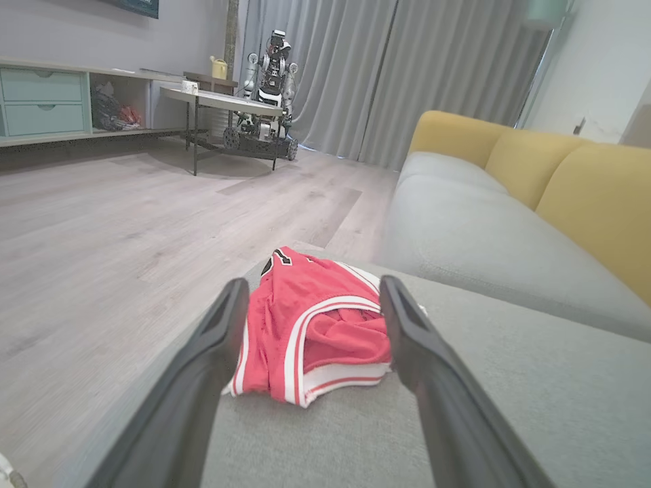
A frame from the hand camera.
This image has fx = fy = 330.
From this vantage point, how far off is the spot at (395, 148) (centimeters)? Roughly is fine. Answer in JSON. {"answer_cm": 353}
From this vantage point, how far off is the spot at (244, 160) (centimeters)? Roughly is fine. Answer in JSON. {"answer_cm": 262}
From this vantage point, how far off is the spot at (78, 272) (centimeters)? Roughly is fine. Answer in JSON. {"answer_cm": 99}
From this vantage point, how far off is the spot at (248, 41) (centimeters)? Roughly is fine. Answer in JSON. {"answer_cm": 341}
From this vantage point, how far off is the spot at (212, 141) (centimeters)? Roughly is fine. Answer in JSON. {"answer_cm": 279}
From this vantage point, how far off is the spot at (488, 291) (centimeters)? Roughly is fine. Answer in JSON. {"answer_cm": 68}
